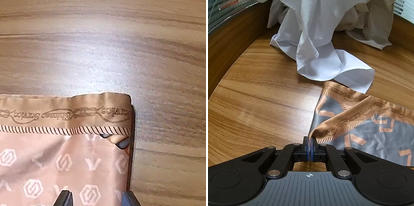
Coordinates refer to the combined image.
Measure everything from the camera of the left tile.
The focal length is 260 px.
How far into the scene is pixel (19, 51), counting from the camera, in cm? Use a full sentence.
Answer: From where the picture was taken, pixel (19, 51) is about 29.7 centimetres away.
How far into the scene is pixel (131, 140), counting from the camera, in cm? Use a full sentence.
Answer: From where the picture was taken, pixel (131, 140) is about 22.9 centimetres away.
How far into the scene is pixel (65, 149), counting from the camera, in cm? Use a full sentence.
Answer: From where the picture was taken, pixel (65, 149) is about 23.0 centimetres away.
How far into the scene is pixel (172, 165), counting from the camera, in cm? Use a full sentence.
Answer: From where the picture was taken, pixel (172, 165) is about 21.7 centimetres away.
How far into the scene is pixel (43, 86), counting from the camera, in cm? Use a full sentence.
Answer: From where the picture was taken, pixel (43, 86) is about 27.2 centimetres away.
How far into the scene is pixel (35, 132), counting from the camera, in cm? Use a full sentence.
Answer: From where the picture was taken, pixel (35, 132) is about 24.3 centimetres away.
